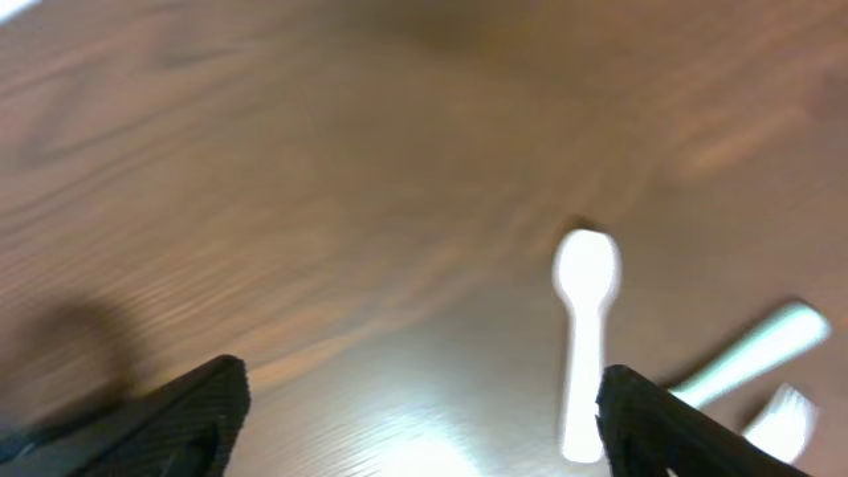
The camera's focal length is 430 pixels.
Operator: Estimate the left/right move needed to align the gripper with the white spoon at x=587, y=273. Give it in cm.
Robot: 11.3 cm to the right.
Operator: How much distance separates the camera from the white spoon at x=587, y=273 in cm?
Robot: 29.3 cm.
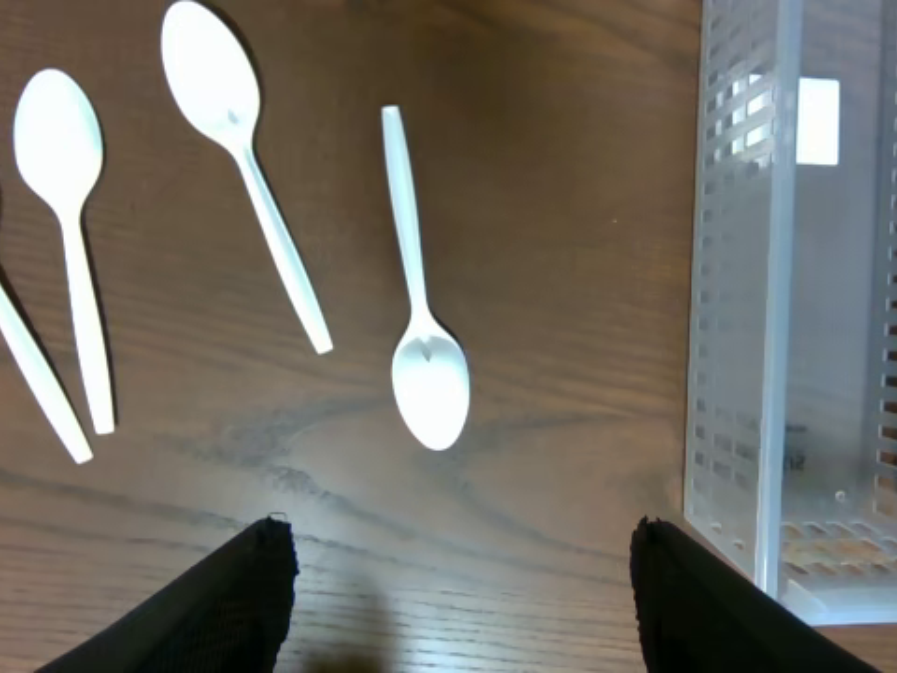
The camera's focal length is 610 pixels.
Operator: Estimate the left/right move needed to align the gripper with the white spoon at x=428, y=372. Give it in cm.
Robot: 1.4 cm to the left.
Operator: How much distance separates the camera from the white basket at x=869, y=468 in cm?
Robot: 32.4 cm.
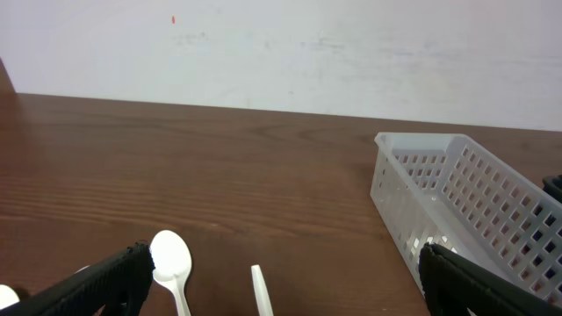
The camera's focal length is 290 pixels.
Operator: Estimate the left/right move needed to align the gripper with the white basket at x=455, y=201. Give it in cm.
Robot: 21.7 cm to the right.
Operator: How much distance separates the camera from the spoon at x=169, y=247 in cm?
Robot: 28.9 cm.
